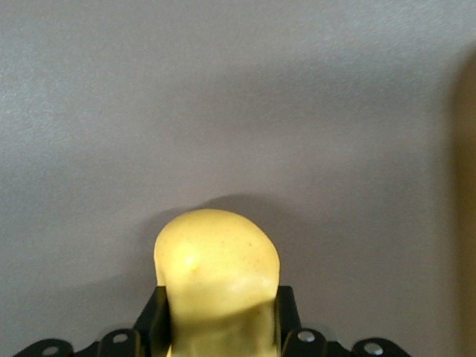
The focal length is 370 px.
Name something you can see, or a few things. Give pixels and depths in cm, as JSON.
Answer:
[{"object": "potato", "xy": [218, 294], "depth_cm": 14.8}]

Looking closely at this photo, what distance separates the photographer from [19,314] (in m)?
0.187

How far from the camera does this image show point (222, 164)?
17.8 centimetres

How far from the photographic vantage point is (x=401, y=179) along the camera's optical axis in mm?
185

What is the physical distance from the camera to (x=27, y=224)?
0.586 ft

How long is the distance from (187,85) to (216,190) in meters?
0.051

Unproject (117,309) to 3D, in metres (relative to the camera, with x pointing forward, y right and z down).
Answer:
(0.190, -0.061, 0.067)

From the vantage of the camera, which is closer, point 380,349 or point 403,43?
point 380,349

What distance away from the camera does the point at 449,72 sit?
0.175m

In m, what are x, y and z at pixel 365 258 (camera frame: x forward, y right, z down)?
(0.192, 0.066, 0.042)

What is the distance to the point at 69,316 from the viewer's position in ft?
0.620

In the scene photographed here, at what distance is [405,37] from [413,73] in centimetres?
1.7

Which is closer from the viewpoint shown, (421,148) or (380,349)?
(380,349)

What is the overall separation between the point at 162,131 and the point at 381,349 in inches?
4.91

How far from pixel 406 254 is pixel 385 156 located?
55mm

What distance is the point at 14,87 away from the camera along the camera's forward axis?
16.6 centimetres

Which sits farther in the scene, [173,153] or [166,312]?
[173,153]

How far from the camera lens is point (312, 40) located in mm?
170
